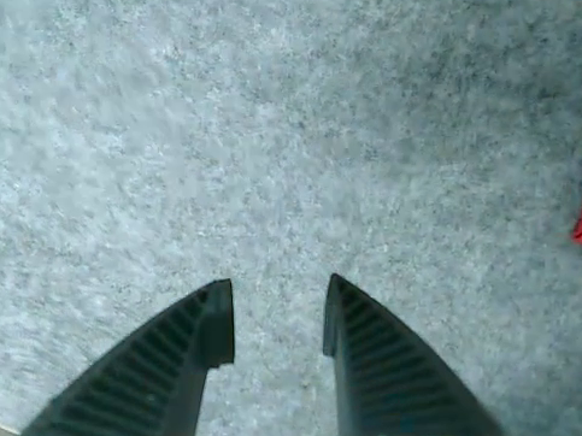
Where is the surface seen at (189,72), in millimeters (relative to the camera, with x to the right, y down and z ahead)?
(-42, -60, 223)

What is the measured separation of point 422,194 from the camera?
232 millimetres

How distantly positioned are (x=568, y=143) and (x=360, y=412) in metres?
0.180

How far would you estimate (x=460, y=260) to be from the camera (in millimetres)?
237

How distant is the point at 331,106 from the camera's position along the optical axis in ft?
0.734

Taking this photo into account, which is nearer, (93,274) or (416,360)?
(416,360)

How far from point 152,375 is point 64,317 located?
17.8cm

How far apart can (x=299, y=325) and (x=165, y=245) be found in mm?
71

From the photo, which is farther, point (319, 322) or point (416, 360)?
point (319, 322)

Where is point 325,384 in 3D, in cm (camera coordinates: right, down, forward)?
(1.6, 7.7, 25.5)

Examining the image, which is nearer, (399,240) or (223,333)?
(223,333)

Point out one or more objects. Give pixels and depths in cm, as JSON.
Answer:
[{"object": "worktop", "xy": [242, 93], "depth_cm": 22.4}]

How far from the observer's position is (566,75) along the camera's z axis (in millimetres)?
218

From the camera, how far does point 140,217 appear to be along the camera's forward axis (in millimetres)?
239

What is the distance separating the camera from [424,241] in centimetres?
23.6

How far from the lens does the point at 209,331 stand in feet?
0.384

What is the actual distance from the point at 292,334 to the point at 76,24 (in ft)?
0.535

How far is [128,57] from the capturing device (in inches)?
8.74
